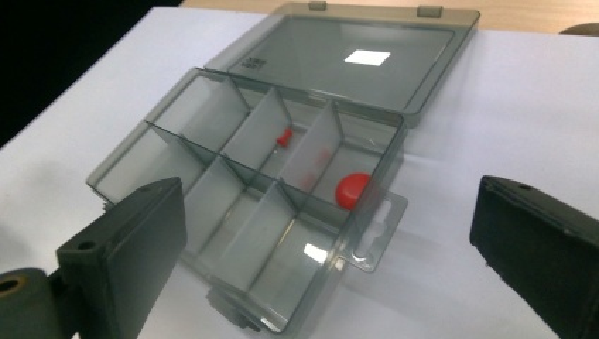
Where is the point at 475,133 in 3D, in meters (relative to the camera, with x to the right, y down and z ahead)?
(0.114, -0.024, 0.197)

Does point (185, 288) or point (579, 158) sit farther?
point (185, 288)

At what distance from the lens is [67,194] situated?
0.300 metres

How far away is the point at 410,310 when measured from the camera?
0.157m

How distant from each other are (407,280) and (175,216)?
13.1 centimetres

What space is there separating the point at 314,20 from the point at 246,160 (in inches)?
7.27

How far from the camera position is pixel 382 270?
0.561 feet

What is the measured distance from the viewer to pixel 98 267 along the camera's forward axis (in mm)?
55

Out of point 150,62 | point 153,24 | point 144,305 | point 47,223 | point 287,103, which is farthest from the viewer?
point 153,24

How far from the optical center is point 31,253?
0.270m

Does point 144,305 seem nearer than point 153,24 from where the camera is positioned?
Yes

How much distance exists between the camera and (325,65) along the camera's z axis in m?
0.273

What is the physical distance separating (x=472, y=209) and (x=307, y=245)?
9.8 centimetres

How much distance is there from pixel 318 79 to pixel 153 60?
0.807 feet

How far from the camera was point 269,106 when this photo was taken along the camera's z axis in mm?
222

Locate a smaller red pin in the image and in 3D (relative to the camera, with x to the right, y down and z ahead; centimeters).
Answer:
(284, 139), at (-1.1, -2.4, 24.1)

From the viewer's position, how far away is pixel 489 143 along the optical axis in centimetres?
19.0

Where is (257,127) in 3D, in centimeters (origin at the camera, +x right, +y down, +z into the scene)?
(-2.9, -3.0, 22.0)
